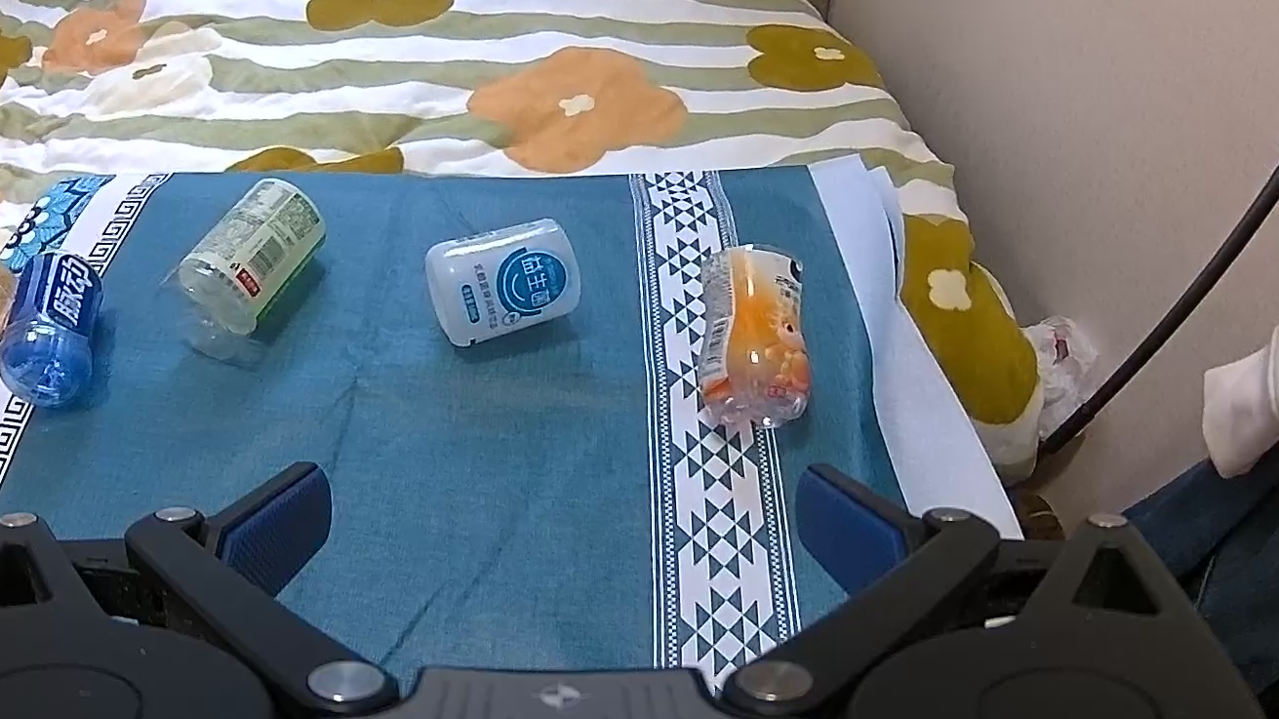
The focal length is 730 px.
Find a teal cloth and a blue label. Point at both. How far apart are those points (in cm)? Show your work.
Teal cloth: at (490, 474), depth ≈ 37.0 cm
Blue label: at (534, 281), depth ≈ 40.0 cm
Difference in the image plane ≈ 10.3 cm
Depth difference = 40.0 − 37.0 = 3.0 cm
Straight-line distance = √(difference in the image plane² + depth difference²) = √(10.3² + 3.0²) = 10.7 cm
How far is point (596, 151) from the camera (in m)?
0.886
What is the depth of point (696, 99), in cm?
95.8
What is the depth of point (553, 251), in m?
0.403
